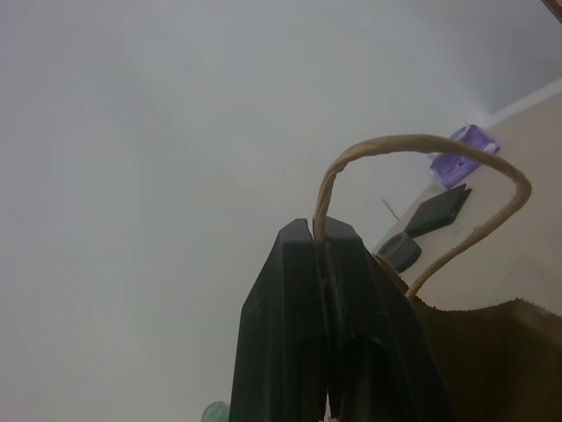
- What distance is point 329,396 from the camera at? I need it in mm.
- 67 mm
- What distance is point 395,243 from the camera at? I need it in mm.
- 567 mm
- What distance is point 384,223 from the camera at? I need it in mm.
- 731 mm
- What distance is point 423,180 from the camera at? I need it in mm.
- 769 mm
